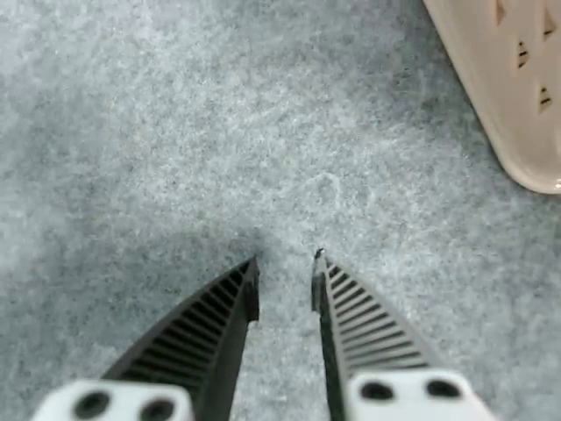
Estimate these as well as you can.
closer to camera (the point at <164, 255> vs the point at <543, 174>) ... the point at <543, 174>
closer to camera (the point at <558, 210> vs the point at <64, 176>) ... the point at <558, 210>
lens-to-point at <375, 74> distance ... 15.9 centimeters
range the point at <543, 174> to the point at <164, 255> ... 14.3 centimeters
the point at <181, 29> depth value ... 17.4 centimeters
